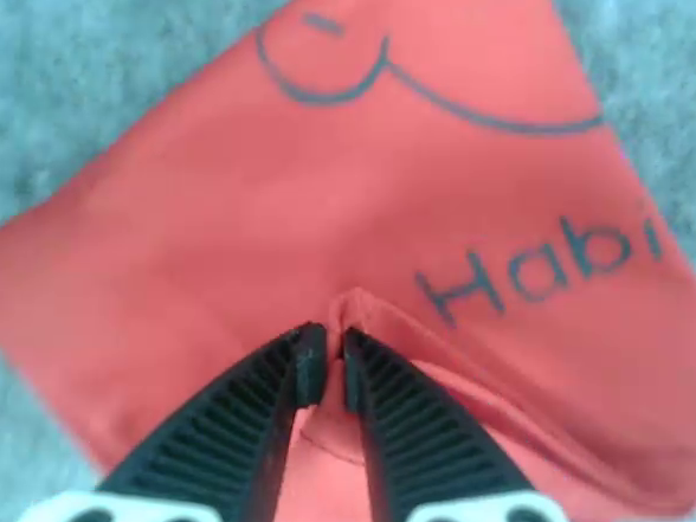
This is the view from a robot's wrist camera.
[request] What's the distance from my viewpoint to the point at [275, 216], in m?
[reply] 0.116 m
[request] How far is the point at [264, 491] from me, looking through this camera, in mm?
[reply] 90 mm
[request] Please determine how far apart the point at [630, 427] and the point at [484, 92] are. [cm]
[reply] 9.2 cm
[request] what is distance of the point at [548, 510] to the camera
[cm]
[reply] 7.3 cm
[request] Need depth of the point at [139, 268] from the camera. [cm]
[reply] 11.9 cm
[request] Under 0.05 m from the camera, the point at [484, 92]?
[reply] no
